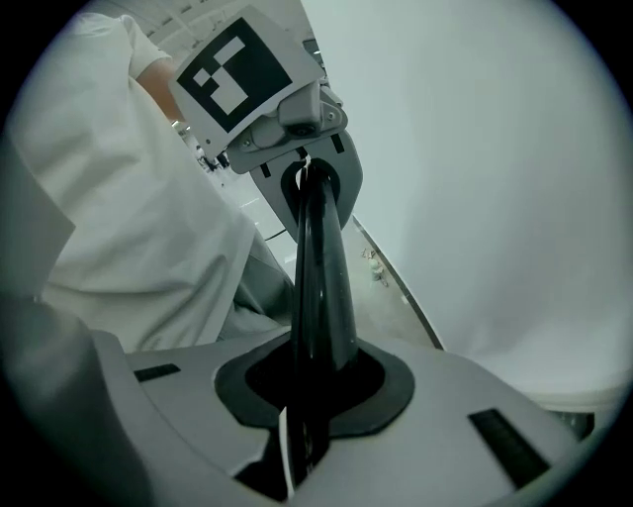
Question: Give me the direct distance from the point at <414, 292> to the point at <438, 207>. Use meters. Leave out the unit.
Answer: 0.554

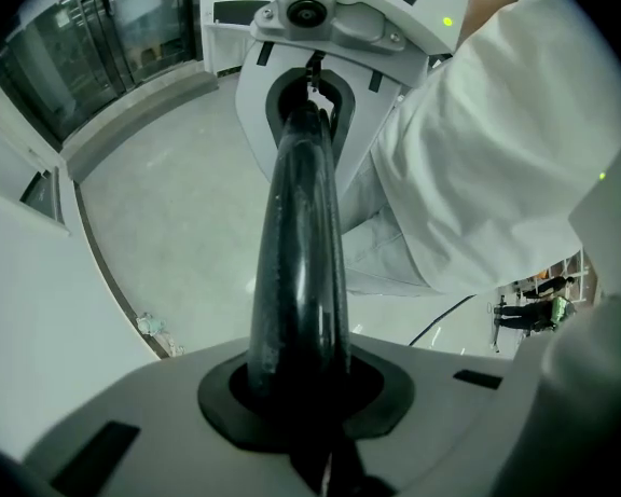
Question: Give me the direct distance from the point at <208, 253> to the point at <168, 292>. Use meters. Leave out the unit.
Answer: 0.355

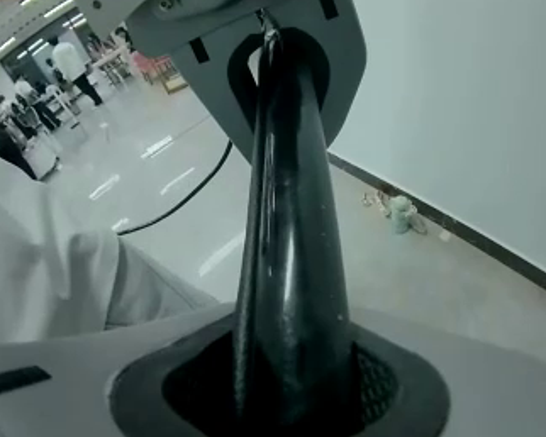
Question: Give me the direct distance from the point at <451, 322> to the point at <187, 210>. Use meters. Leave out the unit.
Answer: 1.509

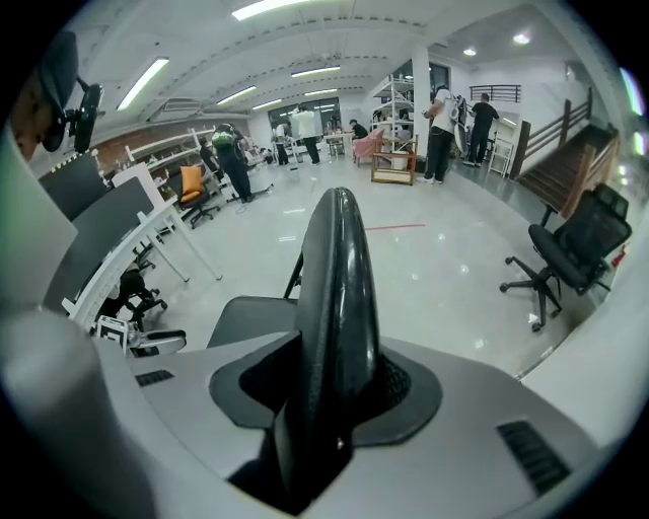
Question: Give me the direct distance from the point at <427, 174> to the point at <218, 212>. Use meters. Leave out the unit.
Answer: 3.830

